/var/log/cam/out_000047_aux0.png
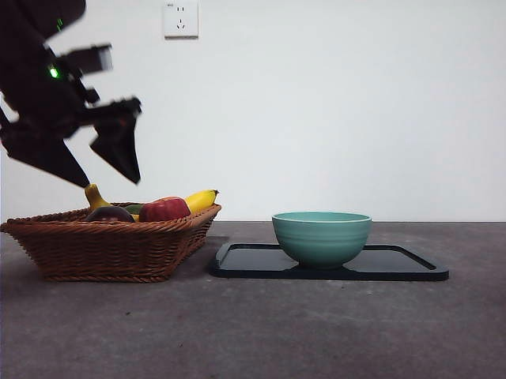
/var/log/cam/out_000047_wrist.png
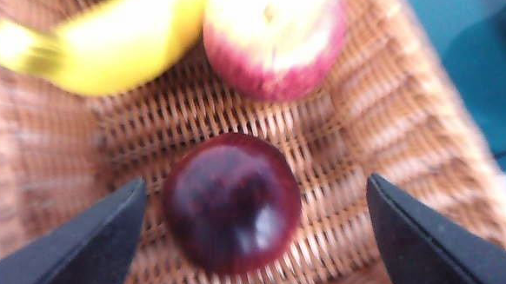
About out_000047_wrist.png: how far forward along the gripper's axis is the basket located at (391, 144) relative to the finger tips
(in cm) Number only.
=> 7.1
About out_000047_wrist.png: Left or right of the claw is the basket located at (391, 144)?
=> right
